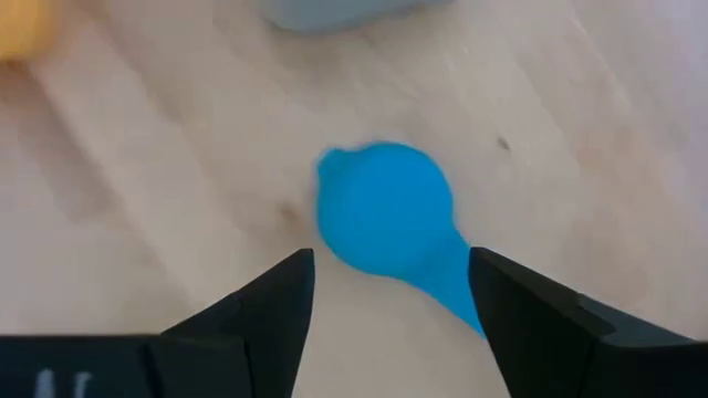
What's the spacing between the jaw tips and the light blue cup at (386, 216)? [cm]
5.1
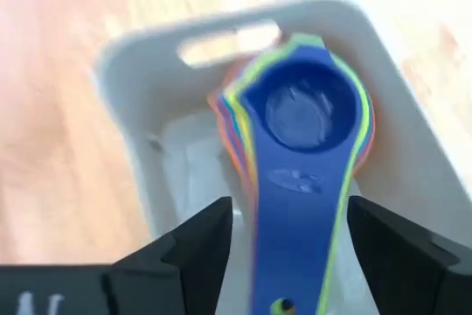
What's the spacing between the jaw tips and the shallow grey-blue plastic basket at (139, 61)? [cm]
9.6
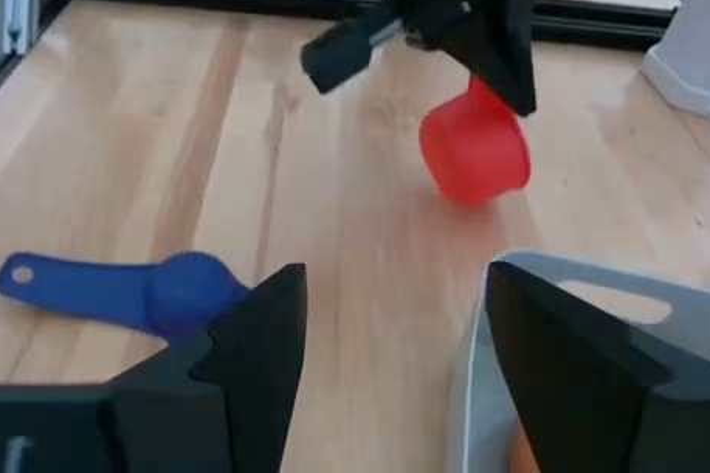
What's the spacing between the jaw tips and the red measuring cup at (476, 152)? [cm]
22.0
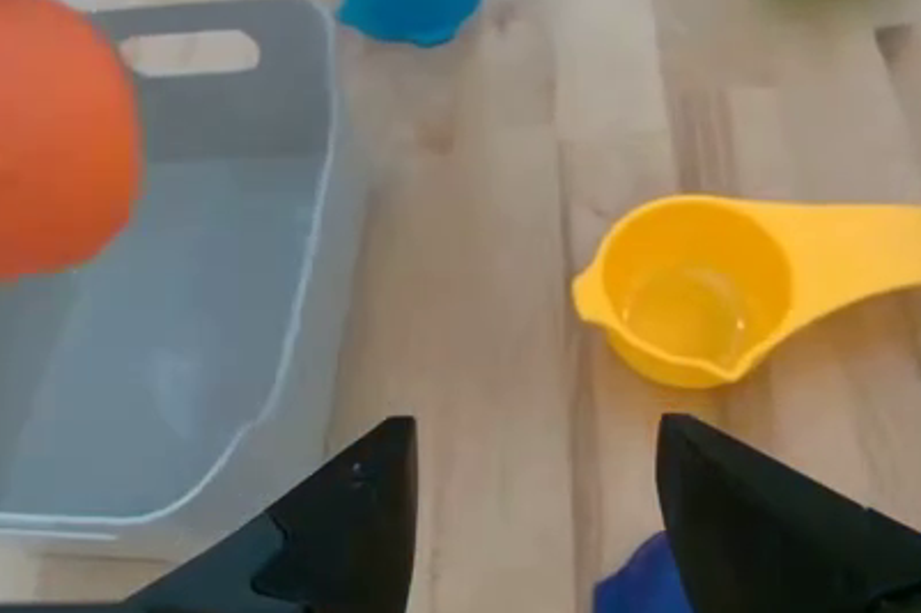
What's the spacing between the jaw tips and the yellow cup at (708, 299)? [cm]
17.7
